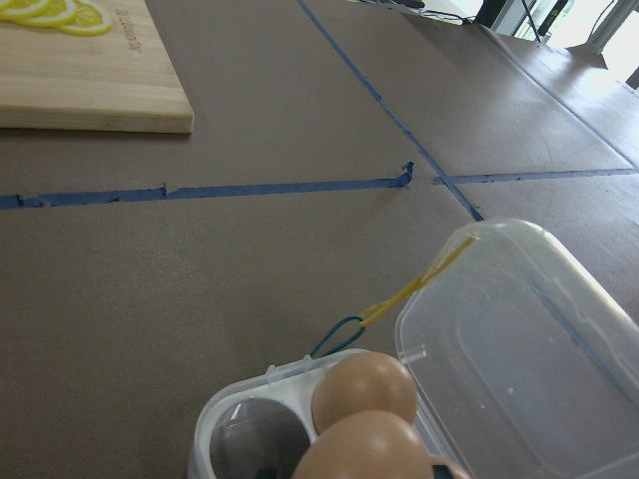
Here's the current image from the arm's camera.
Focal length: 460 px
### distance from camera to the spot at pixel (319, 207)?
It's about 35.1 cm away.

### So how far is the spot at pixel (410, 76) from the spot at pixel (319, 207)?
Somewhere around 33.0 cm.

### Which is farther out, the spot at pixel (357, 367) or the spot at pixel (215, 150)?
The spot at pixel (215, 150) lies farther out.

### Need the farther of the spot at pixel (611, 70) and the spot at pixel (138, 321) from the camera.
It's the spot at pixel (611, 70).

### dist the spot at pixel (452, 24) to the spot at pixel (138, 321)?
Looks like 82.5 cm.

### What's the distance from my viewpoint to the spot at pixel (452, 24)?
Depth: 84.9 cm.

